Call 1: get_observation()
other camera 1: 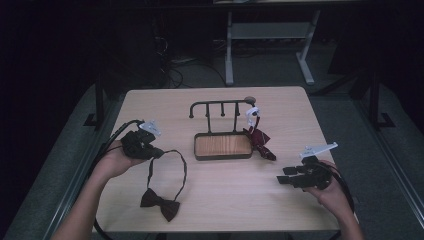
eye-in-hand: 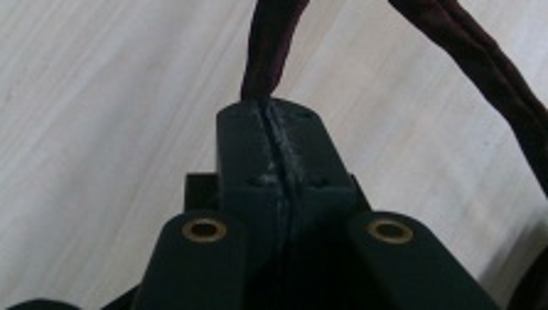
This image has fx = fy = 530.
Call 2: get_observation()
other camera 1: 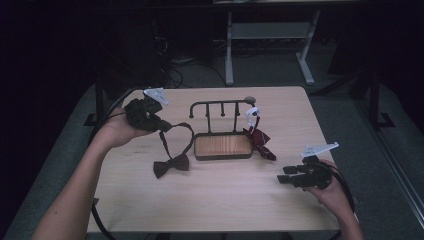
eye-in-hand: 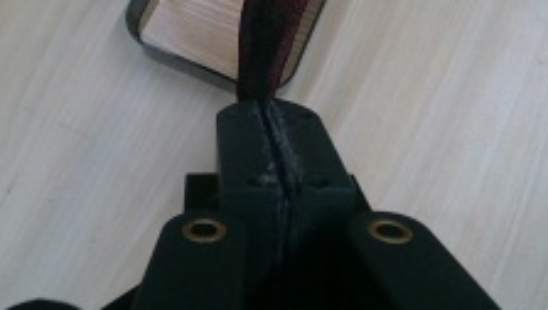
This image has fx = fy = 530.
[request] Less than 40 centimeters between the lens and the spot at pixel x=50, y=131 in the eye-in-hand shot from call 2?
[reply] Yes
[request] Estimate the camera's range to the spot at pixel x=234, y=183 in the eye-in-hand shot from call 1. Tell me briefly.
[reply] Estimated at 8.3 centimeters.
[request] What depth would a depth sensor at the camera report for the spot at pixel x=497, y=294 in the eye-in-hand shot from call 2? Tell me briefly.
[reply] Approximately 30.0 centimeters.
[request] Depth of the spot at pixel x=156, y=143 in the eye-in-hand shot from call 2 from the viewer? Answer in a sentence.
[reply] Its depth is about 30.3 centimeters.
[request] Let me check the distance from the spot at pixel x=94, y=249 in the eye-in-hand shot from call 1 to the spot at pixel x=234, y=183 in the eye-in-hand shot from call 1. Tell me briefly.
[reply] Straight line: 14.2 centimeters.
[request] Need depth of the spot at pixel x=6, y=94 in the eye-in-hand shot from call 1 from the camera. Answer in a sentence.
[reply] The camera is 20.7 centimeters from the spot at pixel x=6, y=94 in the eye-in-hand shot from call 1.
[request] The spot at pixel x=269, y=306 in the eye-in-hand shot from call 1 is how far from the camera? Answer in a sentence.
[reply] It's roughly 8.5 centimeters from the lens.
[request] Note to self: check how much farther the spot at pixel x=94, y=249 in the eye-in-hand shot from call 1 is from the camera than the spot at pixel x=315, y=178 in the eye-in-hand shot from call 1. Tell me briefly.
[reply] Approximately 12.0 centimeters.
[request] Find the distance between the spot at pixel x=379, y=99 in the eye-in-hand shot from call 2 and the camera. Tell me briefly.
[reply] Maybe 31.2 centimeters.
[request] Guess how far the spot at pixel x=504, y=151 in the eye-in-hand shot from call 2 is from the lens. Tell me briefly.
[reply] Roughly 31.0 centimeters from the viewpoint.
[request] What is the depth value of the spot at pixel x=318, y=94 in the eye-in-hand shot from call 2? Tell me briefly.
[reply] Estimated at 31.1 centimeters.
